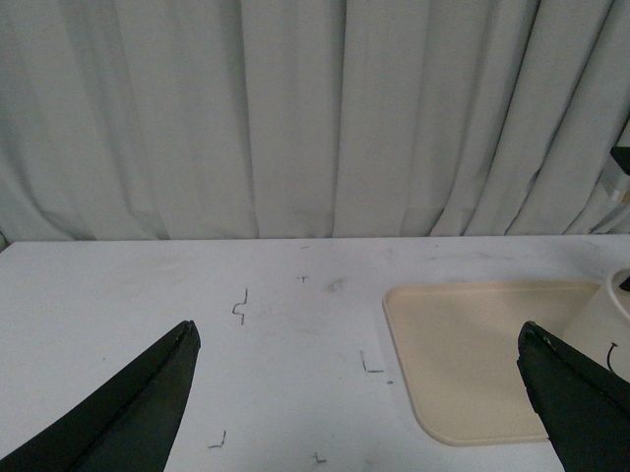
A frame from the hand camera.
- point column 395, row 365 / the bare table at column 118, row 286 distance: 38 centimeters
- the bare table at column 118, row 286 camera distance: 53 centimeters
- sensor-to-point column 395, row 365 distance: 41 centimeters
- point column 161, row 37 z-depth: 44 centimeters
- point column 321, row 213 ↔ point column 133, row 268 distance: 28 centimeters
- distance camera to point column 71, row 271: 56 centimeters
